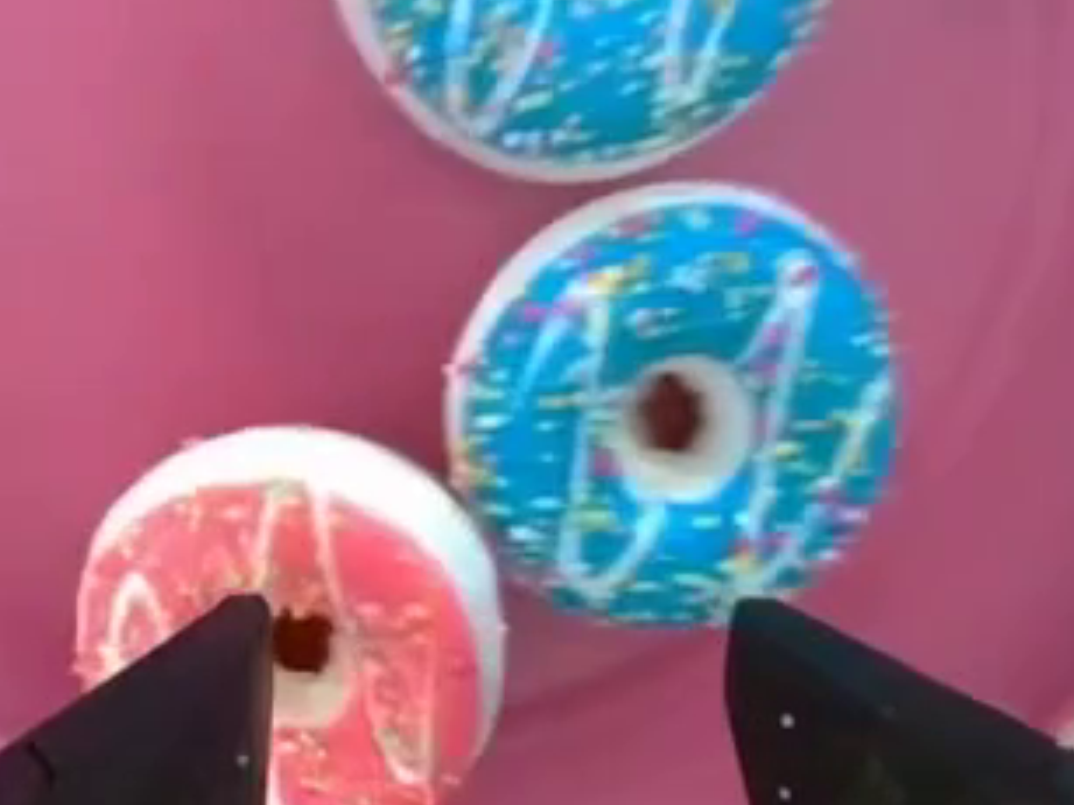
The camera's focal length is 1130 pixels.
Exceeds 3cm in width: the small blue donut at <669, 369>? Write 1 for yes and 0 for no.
1
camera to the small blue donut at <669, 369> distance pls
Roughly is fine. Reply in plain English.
The camera sees the small blue donut at <669, 369> at a depth of 12cm.
